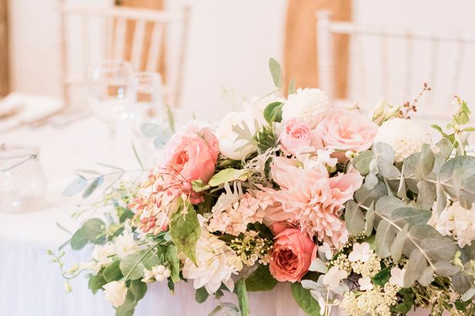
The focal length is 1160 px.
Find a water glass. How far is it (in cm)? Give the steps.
Pixel: (109, 92)
Opposite edges: (108, 61), (112, 138)
Apparent size = √((112 - 108)² + (138 - 61)²) = 77 px
Real size ≈ 12.4 cm
Distance = focal length × real size / apparent size = 1160 × 12.4 / 77 = 186.8 cm
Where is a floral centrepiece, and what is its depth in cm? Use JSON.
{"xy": [323, 225], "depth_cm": 136.2}
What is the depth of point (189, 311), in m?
1.522
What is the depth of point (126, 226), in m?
1.472
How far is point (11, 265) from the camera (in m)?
1.558
